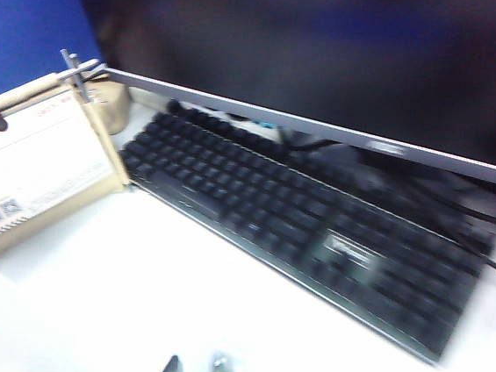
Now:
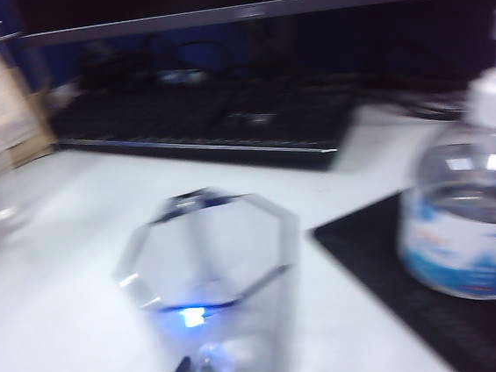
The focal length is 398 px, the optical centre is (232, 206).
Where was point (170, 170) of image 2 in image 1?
[245, 281]
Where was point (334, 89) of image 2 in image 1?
[461, 252]
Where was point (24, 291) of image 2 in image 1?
out of view
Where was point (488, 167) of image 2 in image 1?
out of view
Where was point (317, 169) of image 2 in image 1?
[410, 352]
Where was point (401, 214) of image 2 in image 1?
out of view
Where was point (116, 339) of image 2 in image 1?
out of view
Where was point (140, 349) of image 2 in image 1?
out of view
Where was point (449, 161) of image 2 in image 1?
out of view
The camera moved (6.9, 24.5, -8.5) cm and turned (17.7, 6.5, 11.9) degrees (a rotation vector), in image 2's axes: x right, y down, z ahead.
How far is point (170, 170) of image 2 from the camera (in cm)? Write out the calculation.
In image 1: (245, 281)
Lens distortion: small
With the camera's turn undone = (245, 281) rotated by (-17.7, -6.5, -11.9) degrees = (229, 420)
Shift in y = 420 - 170 = 250 px
Pixels from centre = 420 - 206 = 214 px
Depth = (focal length * move down - pixels from centre * move ahead) / shift = (398 * 24.5 - 214 * (-8.5)) / 250 = (9751 - (-1819)) / 250 = 11570 / 250 = 46.3 cm
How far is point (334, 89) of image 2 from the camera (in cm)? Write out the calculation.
In image 1: (461, 252)
Lens distortion: small
With the camera's turn undone = (461, 252) rotated by (-17.7, -6.5, -11.9) degrees = (434, 332)
Shift in y = 332 - 89 = 243 px
Pixels from centre = 332 - 206 = 126 px
Depth = (focal length * move down - pixels from centre * move ahead) / shift = (398 * 24.5 - 126 * (-8.5)) / 243 = (9751 - (-1071)) / 243 = 10822 / 243 = 44.5 cm
